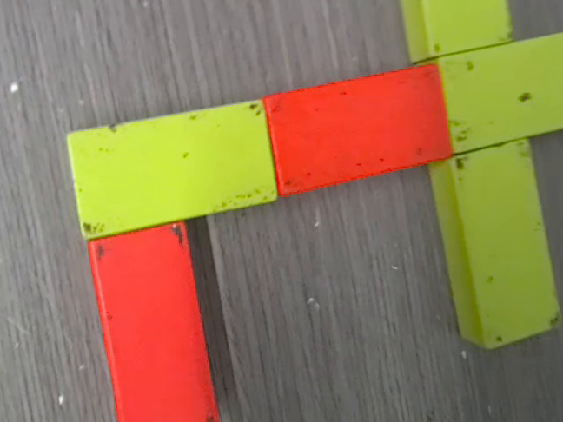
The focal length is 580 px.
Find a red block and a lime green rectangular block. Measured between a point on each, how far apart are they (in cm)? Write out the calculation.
Red block: pixel (358, 128), depth: about 17.9 cm
Lime green rectangular block: pixel (189, 165), depth: about 17.1 cm
Gap in the image plane: about 5.3 cm
Depth gap = 17.9 - 17.1 = 0.8 cm
Total distance = sqrt(gap in the image plane^2 + depth gap^2) = sqrt(5.3^2 + 0.8^2) = 5.4 cm
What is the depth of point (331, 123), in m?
0.178
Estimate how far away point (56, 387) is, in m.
0.182
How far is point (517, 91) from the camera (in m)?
0.188
